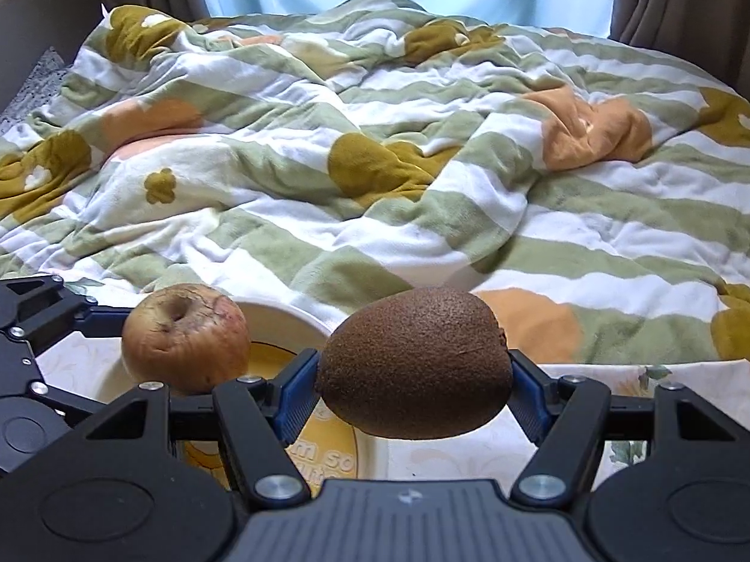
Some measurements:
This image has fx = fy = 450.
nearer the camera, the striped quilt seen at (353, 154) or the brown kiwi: The brown kiwi.
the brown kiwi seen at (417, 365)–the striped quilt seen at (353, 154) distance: 53.4 cm.
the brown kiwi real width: 5.3 cm.
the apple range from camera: 16.9 cm.
